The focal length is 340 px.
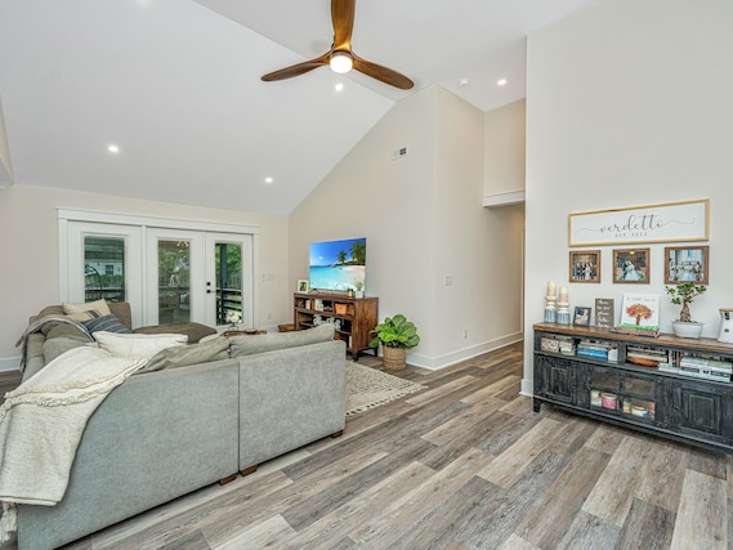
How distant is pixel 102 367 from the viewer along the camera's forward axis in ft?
5.34

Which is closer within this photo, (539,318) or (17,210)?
(539,318)

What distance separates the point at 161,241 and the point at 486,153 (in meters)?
5.15

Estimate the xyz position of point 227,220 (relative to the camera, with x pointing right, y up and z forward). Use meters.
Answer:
(-2.47, 0.96, 5.95)

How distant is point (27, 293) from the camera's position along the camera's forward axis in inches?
165

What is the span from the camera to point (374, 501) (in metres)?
1.90

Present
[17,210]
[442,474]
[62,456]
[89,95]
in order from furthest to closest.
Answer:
[17,210] → [89,95] → [442,474] → [62,456]

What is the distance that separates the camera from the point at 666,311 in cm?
280

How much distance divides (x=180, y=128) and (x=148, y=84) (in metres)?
0.65

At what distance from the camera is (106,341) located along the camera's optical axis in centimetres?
204

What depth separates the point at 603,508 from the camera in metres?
1.90

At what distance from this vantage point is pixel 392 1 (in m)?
2.94

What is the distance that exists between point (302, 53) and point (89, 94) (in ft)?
7.34

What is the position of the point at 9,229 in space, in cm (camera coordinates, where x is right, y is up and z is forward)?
(-442, 56, 408)

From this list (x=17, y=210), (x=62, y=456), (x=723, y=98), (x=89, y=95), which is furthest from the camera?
(x=17, y=210)

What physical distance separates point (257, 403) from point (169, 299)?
424 cm

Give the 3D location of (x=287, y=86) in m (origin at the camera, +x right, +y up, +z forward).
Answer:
(-0.94, 2.22, 4.01)

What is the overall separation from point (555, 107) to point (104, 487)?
438 centimetres

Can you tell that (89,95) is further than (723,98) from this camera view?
Yes

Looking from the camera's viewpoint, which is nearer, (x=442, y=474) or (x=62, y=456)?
(x=62, y=456)

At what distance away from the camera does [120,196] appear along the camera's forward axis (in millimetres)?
4856

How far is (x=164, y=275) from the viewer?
5402 mm

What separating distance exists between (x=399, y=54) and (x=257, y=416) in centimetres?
378
